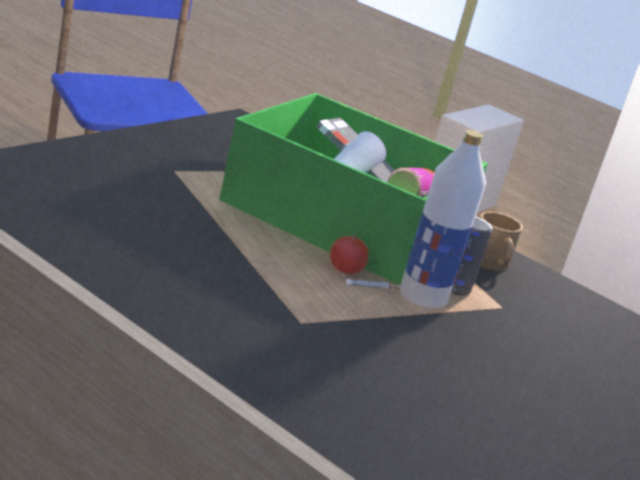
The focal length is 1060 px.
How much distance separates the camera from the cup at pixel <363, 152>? approximately 1.95 metres
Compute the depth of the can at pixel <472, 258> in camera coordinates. approximately 1.87 metres
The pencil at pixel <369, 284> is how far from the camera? approximately 1.85 metres
